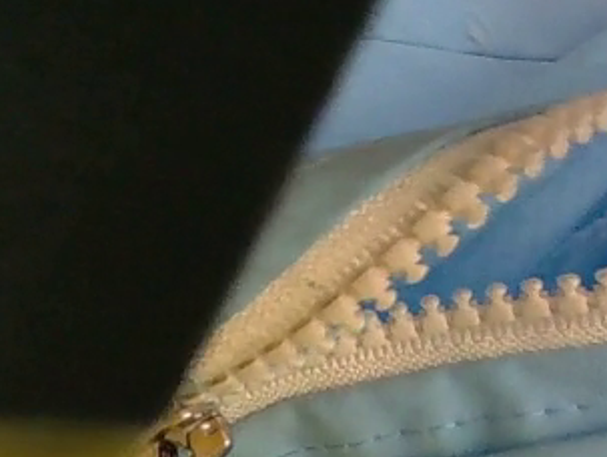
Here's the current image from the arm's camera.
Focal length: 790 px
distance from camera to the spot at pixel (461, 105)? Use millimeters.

The z-distance from the camera to the spot at pixel (461, 105) is 240mm.

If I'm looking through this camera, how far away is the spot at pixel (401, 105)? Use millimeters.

The spot at pixel (401, 105) has a depth from the camera of 235mm.

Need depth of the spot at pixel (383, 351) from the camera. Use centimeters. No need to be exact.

The distance from the camera to the spot at pixel (383, 351) is 16cm.

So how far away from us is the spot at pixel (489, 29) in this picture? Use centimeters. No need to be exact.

Looking through the camera, the spot at pixel (489, 29) is about 24cm away.

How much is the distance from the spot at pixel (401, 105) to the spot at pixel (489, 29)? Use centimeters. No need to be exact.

The segment joining the spot at pixel (401, 105) and the spot at pixel (489, 29) has a length of 4cm.

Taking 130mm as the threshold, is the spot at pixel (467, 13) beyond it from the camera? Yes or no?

Yes.

